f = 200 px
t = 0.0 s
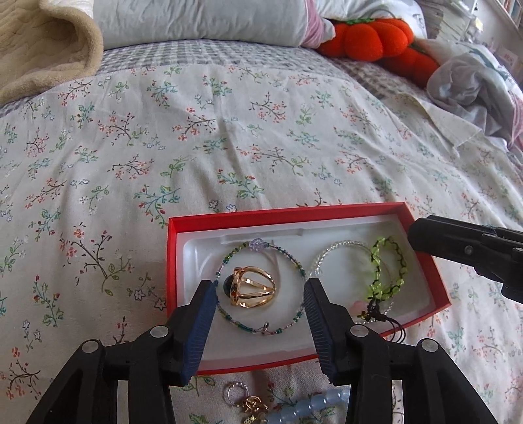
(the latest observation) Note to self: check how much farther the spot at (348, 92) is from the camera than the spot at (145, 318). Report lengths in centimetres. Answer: 22 cm
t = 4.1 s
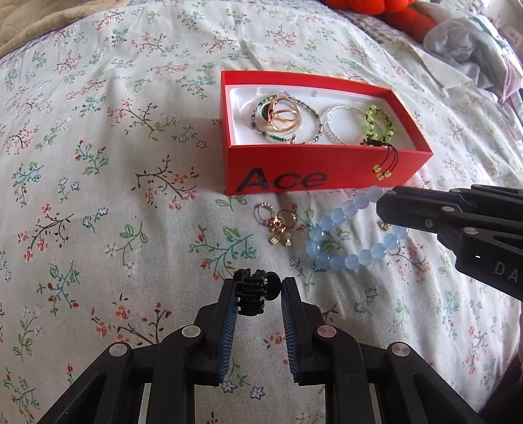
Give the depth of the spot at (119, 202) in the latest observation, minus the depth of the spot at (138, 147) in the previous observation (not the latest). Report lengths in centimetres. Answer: -10 cm
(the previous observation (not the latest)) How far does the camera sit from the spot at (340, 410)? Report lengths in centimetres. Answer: 12 cm
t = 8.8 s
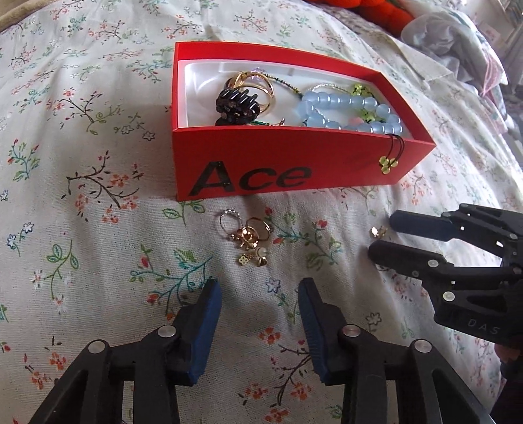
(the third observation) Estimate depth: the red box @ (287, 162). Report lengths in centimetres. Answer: 13 cm
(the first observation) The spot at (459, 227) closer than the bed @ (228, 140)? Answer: yes
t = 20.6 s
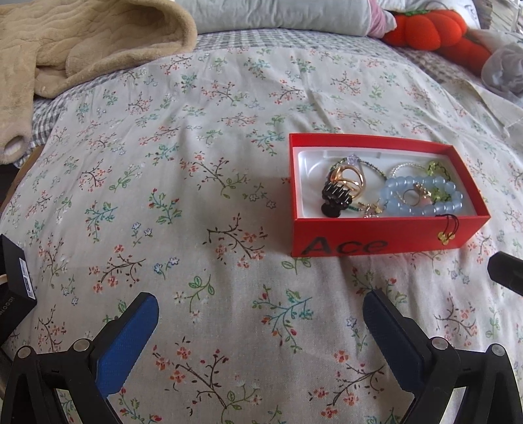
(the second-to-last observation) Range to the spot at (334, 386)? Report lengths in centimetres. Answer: 11 cm
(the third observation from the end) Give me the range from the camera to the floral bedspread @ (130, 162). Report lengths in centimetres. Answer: 18 cm
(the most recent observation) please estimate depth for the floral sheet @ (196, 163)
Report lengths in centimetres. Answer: 25 cm
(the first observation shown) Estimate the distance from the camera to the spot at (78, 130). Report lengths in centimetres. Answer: 26 cm
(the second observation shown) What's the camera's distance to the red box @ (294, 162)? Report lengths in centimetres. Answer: 16 cm
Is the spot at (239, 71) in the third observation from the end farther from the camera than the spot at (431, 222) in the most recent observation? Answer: yes
